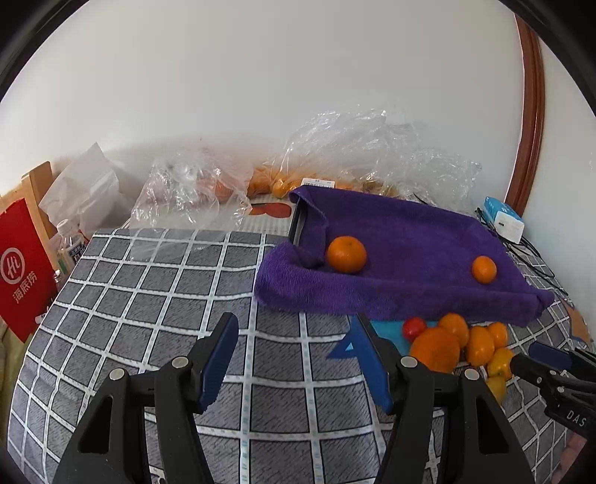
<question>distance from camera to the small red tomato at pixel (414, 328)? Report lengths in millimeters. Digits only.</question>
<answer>163</answer>
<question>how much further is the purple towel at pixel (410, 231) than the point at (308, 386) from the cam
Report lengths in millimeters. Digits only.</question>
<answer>177</answer>
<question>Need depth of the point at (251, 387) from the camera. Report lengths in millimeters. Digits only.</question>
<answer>133</answer>
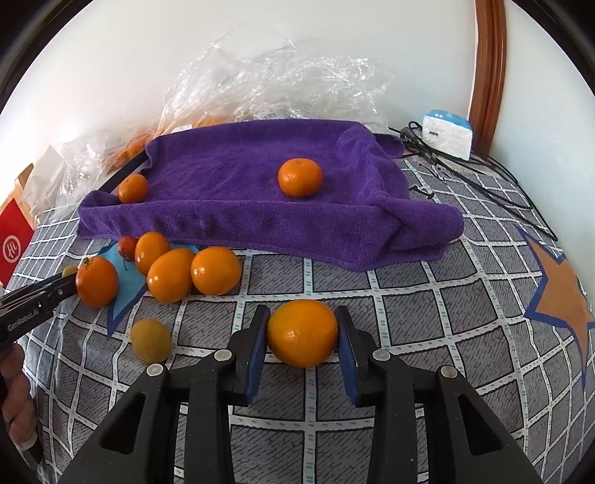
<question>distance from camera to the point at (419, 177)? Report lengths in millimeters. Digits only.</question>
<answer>221</answer>
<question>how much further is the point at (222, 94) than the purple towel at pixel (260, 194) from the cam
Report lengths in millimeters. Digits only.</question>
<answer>126</answer>
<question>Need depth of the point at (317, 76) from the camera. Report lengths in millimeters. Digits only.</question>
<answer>296</answer>
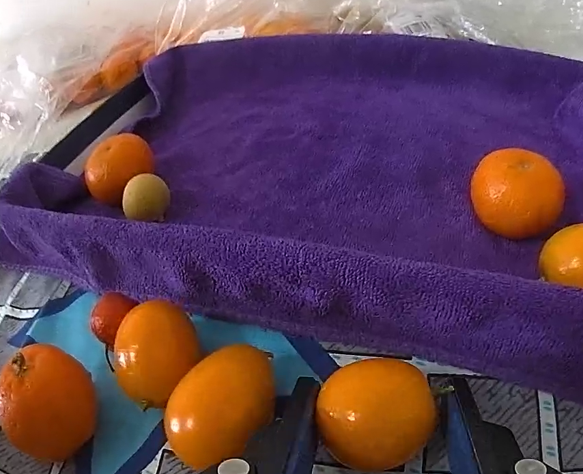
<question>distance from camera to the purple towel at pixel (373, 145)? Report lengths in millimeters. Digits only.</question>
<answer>215</answer>
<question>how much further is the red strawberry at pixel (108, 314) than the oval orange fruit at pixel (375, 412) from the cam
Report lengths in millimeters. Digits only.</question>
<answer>53</answer>
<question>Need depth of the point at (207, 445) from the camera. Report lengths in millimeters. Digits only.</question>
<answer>103</answer>
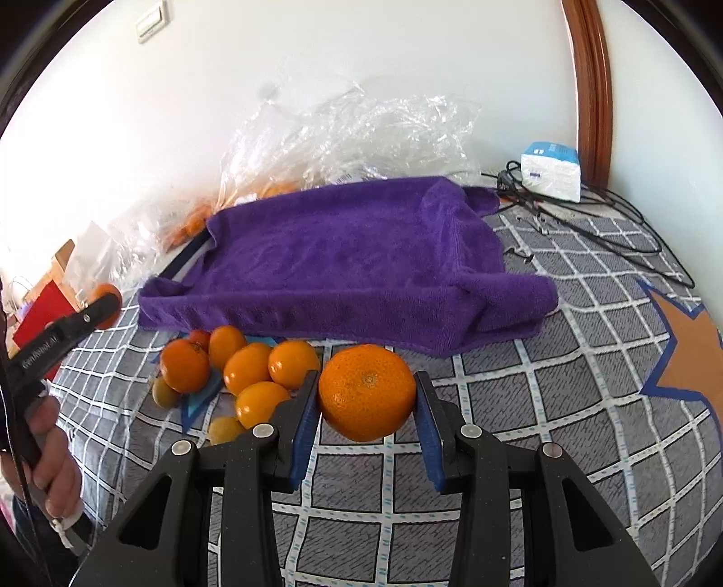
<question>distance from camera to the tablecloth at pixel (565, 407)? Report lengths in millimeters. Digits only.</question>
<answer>119</answer>
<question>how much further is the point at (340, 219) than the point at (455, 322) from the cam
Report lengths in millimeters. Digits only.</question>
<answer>167</answer>
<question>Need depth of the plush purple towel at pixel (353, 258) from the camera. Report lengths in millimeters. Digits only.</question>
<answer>256</answer>
